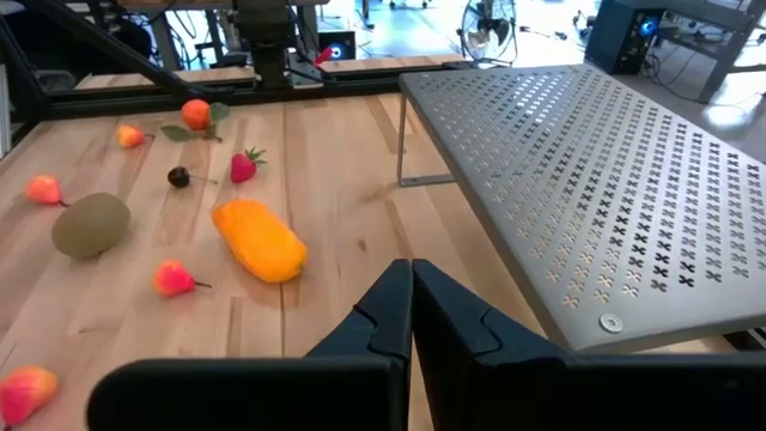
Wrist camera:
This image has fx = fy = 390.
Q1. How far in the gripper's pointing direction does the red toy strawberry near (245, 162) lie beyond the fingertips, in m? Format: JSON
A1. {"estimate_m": 0.369}

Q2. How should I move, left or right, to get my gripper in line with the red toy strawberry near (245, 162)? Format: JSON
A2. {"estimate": "left"}

